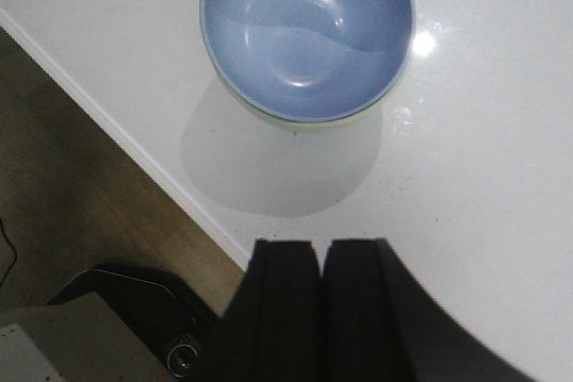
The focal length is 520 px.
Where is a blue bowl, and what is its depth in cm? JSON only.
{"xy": [307, 5], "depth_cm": 38.6}
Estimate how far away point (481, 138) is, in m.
0.38
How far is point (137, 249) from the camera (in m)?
1.04
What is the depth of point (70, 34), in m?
0.41
